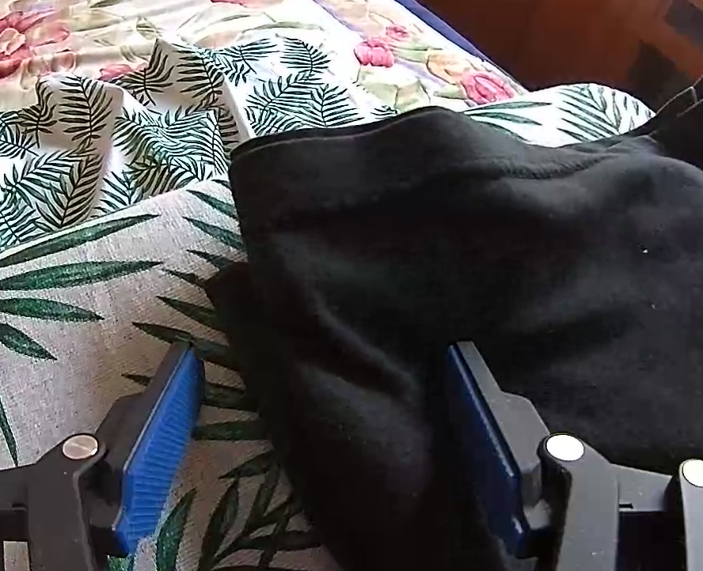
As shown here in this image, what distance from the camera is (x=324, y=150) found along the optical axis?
121mm

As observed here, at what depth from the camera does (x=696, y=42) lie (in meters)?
0.785

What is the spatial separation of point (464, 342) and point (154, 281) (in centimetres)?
8.6

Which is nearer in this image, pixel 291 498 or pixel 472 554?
pixel 472 554

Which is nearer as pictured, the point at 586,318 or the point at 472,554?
the point at 472,554

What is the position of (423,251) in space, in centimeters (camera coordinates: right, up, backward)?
(1.7, 0.8, -11.6)

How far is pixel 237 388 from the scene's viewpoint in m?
0.124

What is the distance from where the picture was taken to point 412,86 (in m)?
0.646

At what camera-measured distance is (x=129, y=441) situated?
0.256 ft

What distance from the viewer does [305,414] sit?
10.6 cm

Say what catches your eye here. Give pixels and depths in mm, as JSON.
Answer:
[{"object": "black garment", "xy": [533, 256], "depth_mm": 115}, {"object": "floral bedspread", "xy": [18, 19], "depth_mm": 609}, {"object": "palm-leaf sheet", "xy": [97, 145], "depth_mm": 436}]

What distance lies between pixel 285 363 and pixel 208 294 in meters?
0.038

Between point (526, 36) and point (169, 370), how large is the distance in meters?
1.326

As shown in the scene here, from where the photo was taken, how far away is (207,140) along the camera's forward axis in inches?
18.04

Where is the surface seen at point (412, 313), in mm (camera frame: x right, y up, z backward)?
(14, -7, -113)

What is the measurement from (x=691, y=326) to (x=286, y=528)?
0.115 m

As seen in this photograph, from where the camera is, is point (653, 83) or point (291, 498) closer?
point (291, 498)

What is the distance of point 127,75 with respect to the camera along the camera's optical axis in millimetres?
539
